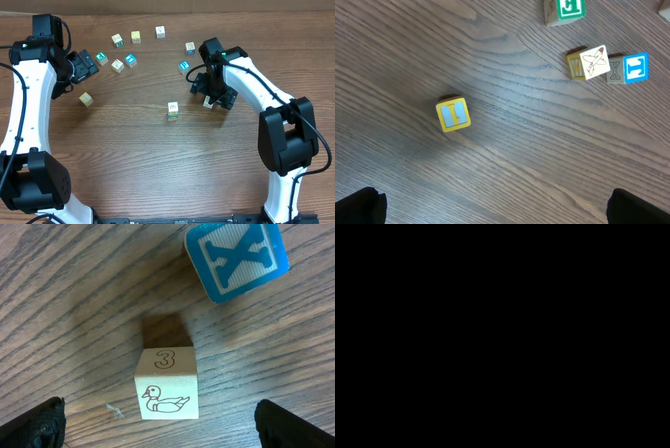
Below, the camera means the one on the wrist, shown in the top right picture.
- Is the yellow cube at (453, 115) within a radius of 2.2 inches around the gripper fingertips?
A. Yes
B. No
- B
